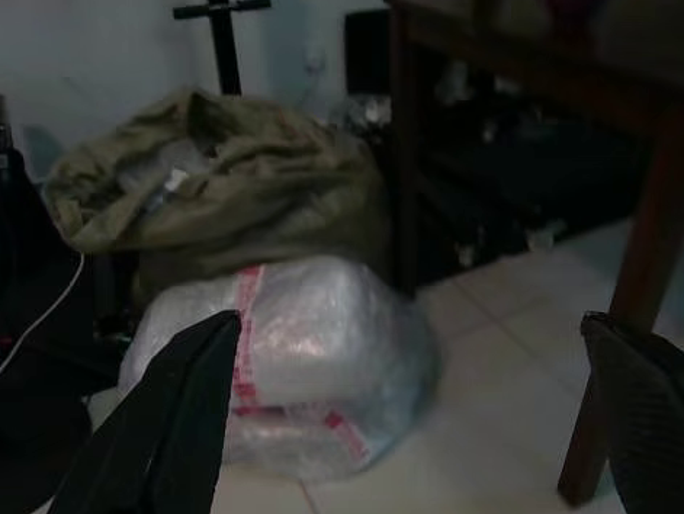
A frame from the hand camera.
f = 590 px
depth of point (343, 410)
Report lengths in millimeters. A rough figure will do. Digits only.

962

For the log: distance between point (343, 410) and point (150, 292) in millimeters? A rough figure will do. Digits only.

455

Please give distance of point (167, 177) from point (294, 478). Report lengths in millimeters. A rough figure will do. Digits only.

559

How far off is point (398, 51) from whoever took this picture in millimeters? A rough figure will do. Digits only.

1062

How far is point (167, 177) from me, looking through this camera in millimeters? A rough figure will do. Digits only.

1026

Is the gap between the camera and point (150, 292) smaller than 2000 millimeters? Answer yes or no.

yes

